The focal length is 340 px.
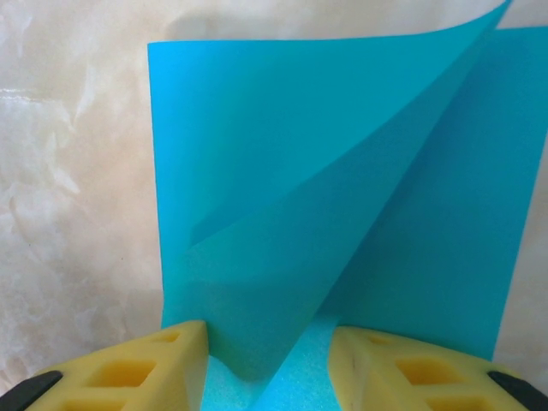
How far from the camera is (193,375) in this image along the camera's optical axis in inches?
3.12

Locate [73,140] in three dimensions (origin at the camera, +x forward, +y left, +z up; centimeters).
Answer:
(12.6, 7.6, 2.6)

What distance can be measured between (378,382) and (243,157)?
0.193 ft

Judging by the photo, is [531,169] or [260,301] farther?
[260,301]

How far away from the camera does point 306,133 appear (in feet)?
0.256

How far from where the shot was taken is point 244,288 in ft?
0.291

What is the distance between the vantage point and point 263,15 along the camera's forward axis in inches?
3.24

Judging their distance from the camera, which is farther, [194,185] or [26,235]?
[26,235]

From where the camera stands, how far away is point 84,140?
12.3 centimetres

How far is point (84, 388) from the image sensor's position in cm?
5.8

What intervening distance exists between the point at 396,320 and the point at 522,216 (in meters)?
0.035

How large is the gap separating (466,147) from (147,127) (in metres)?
0.089

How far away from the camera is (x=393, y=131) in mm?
70

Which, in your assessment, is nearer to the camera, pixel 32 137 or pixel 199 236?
pixel 199 236

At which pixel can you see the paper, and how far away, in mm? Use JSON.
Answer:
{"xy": [300, 171], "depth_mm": 80}

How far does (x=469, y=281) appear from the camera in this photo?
0.071 metres

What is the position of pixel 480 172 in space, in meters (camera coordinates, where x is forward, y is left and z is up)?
(0.066, -0.041, 0.007)

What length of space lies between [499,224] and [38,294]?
191 millimetres
